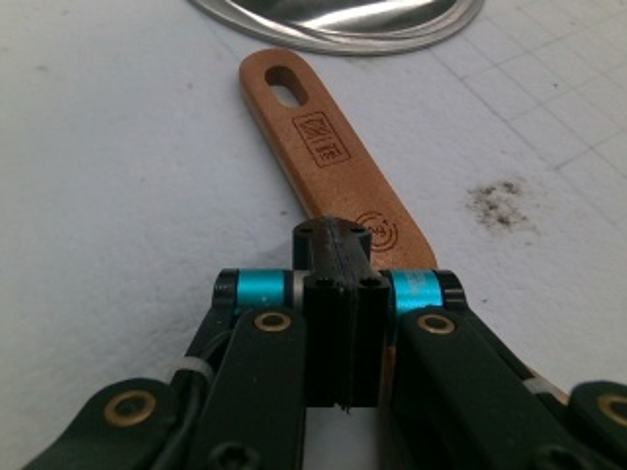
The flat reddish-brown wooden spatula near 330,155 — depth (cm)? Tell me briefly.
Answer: Maybe 12.9 cm.
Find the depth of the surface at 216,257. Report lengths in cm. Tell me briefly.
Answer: 11.3 cm.
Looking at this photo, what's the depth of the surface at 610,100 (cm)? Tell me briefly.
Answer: Around 17.1 cm.
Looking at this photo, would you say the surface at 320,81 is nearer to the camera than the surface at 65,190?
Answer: No.
